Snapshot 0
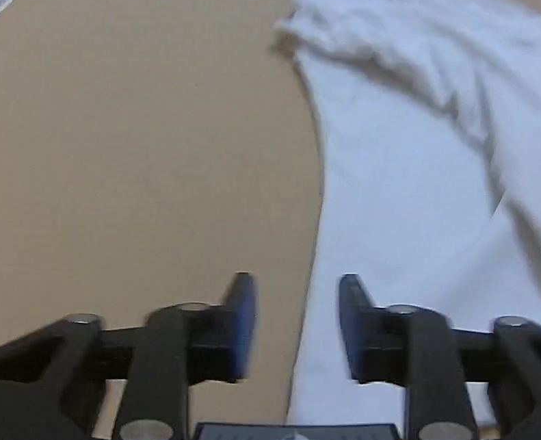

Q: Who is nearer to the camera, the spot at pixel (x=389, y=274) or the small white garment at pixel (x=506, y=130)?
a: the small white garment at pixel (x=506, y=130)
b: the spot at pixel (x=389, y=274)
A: b
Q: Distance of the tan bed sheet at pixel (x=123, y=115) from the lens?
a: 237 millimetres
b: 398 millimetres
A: b
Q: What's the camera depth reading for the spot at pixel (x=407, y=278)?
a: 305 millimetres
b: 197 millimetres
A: a
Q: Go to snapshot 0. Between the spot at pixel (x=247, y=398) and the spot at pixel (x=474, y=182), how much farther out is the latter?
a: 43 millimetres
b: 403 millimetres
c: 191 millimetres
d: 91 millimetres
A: d
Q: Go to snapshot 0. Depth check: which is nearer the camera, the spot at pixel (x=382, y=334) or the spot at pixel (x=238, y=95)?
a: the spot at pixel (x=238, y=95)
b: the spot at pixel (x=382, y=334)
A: b
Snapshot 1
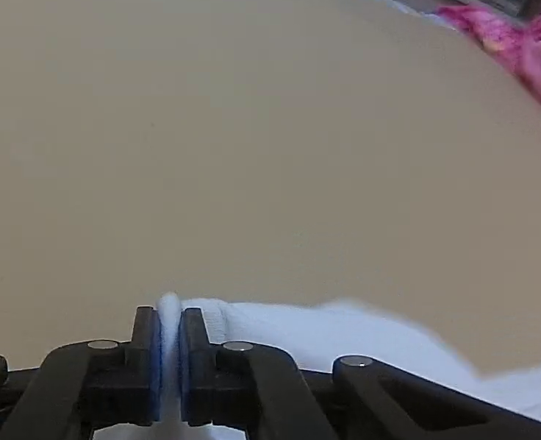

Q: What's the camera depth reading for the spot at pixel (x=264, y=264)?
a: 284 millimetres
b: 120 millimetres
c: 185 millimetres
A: a
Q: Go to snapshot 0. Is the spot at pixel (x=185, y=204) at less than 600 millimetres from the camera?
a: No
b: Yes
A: b
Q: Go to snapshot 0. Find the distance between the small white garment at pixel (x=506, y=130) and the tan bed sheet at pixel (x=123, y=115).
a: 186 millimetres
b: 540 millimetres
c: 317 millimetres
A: c
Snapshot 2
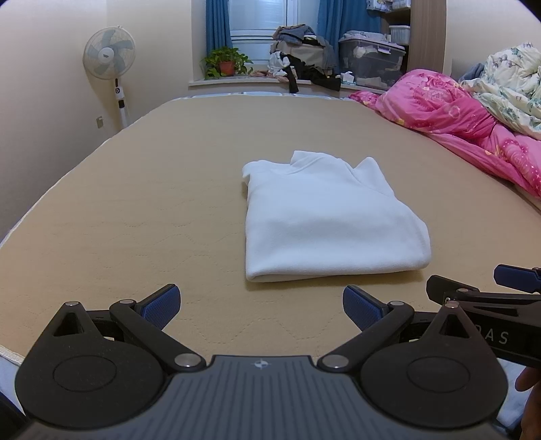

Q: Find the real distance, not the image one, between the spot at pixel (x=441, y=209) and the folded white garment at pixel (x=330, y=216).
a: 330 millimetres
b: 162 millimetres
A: a
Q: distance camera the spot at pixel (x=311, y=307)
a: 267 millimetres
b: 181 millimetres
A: a
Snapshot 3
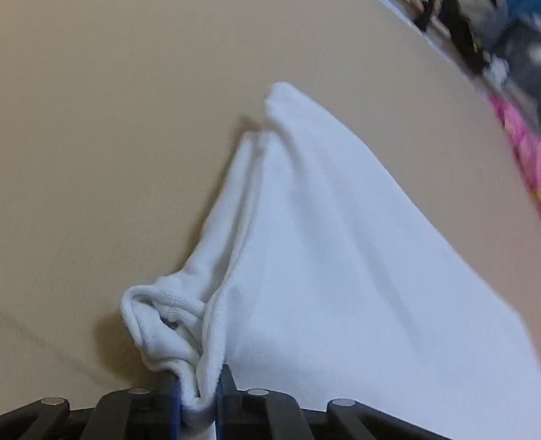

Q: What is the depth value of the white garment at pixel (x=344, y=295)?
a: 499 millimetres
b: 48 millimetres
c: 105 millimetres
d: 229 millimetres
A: d
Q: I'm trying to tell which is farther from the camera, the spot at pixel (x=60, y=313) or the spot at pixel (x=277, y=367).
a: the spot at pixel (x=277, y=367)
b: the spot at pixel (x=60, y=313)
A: a
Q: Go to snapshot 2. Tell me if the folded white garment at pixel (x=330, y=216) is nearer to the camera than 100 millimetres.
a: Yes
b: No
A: b
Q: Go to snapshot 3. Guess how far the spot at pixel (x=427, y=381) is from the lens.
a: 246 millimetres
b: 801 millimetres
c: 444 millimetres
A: a
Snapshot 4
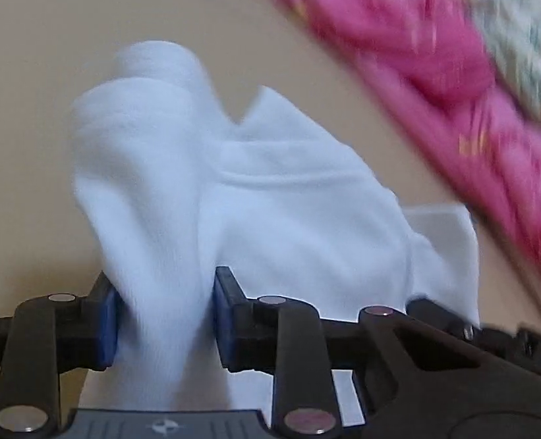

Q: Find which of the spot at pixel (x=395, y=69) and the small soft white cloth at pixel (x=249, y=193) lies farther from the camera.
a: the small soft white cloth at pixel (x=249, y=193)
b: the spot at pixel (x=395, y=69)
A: b
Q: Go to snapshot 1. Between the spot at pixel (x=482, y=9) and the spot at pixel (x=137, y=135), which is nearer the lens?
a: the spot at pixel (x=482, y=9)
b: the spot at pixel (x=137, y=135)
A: b
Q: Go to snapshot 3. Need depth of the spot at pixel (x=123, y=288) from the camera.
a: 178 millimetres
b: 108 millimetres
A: a
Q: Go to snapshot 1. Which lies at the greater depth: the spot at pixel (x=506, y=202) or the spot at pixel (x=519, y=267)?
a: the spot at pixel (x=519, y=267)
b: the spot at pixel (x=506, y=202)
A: b
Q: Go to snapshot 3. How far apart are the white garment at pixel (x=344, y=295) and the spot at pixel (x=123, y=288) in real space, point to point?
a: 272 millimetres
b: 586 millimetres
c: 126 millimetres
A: c
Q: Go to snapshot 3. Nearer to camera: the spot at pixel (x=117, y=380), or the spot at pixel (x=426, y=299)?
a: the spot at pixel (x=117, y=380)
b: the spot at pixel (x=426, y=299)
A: a
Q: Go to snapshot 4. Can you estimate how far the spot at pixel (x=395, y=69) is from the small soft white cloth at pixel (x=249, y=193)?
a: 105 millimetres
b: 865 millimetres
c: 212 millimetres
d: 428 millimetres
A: b
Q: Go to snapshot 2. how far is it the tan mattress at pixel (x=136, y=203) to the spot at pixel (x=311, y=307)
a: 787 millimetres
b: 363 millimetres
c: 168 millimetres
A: b
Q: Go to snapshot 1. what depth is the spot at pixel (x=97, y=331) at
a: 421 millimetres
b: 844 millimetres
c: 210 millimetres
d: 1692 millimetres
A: c
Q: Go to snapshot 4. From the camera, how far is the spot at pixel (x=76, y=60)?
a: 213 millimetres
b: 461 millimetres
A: b
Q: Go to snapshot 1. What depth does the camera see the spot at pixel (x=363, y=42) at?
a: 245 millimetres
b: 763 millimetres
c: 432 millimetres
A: b
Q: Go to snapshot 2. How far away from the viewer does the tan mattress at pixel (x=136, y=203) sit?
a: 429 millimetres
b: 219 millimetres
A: a
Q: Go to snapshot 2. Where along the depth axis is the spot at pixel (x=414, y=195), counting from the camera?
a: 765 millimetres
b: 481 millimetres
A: b
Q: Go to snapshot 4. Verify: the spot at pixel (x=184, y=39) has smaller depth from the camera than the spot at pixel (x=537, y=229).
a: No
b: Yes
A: b
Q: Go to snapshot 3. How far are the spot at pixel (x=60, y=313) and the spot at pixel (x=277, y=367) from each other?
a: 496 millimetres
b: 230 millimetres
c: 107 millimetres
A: c
